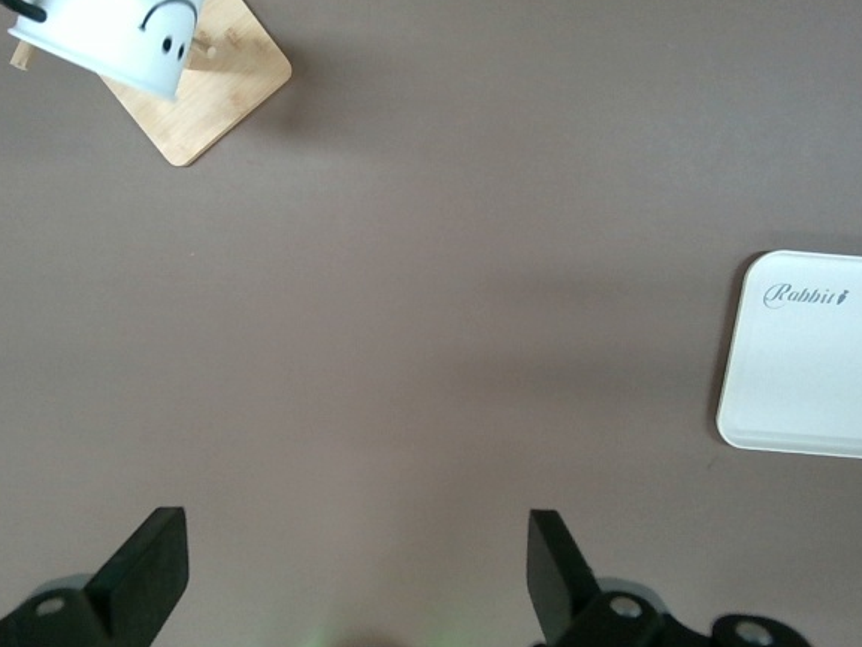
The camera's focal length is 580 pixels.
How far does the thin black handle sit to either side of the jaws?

left: 186 millimeters

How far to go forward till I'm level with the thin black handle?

about 158 millimeters

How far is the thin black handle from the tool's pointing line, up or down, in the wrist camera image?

up: 216 millimeters

